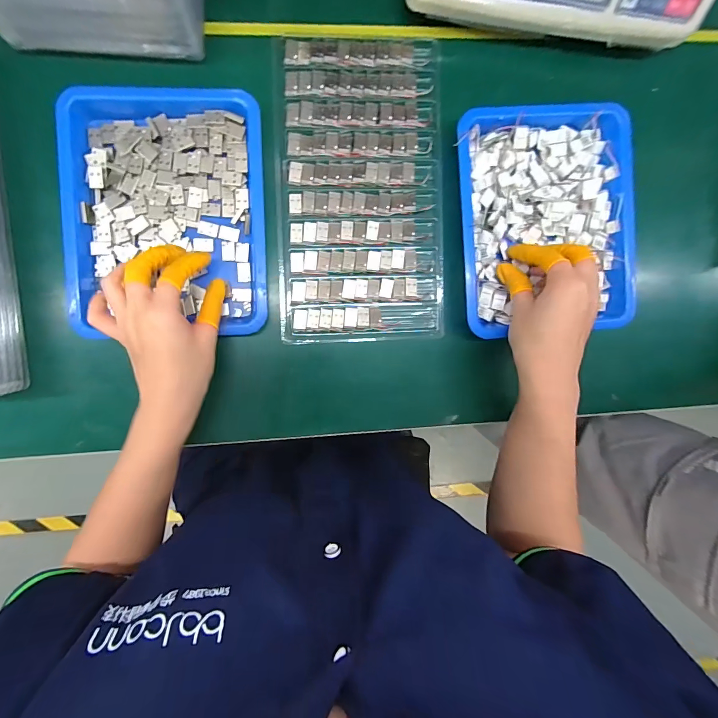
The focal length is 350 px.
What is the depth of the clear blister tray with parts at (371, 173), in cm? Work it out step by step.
Edge pixels: (357, 39), (357, 342)
Real size ≈ 29.7 cm
Size in pixels = 342 − 39 = 303 px
Distance from the camera = focal length × real size / size in pixels = 350 × 29.7 / 303 = 34.3 cm
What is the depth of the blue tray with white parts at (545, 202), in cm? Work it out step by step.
Edge pixels: (501, 106), (501, 339)
Real size ≈ 22.8 cm
Size in pixels = 339 − 106 = 233 px
Distance from the camera = focal length × real size / size in pixels = 350 × 22.8 / 233 = 34.2 cm
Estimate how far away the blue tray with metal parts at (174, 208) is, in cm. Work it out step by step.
Edge pixels: (98, 86), (98, 339)
Real size ≈ 23.1 cm
Size in pixels = 339 − 86 = 253 px
Distance from the camera = focal length × real size / size in pixels = 350 × 23.1 / 253 = 32.0 cm
